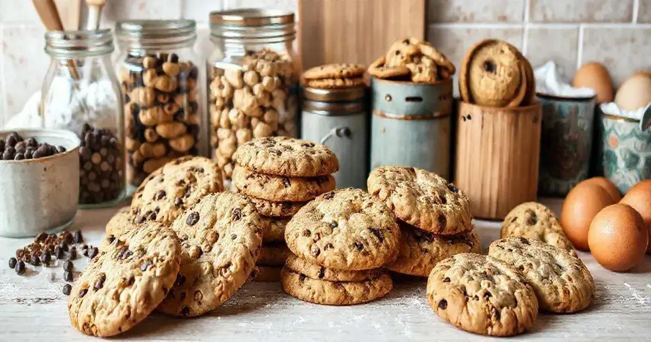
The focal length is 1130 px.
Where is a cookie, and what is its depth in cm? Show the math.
Location: (214, 252)
Edges: (185, 316), (240, 195)
Size in pixels = sqrt((240 - 185)**2 + (316 - 195)**2) = 133 px
Actual size ~ 9.5 cm
Distance = focal length * actual size / size in pixels = 1130 * 9.5 / 133 = 80.7 cm
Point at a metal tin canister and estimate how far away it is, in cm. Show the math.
Location: (564, 143)
Edges: (557, 195), (569, 97)
Size in pixels = sqrt((569 - 557)**2 + (195 - 97)**2) = 99 px
Actual size ~ 8.8 cm
Distance = focal length * actual size / size in pixels = 1130 * 8.8 / 99 = 100.4 cm
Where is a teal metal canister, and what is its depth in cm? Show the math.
Location: (338, 129)
Edges: (321, 88), (363, 188)
Size in pixels = sqrt((363 - 321)**2 + (188 - 88)**2) = 108 px
Actual size ~ 9.4 cm
Distance = focal length * actual size / size in pixels = 1130 * 9.4 / 108 = 98.4 cm
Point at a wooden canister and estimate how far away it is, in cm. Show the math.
Location: (497, 157)
Edges: (495, 218), (500, 108)
Size in pixels = sqrt((500 - 495)**2 + (218 - 108)**2) = 110 px
Actual size ~ 9.4 cm
Distance = focal length * actual size / size in pixels = 1130 * 9.4 / 110 = 96.6 cm
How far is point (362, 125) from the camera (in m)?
0.997
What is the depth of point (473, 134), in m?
0.967
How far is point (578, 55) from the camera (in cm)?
105.6
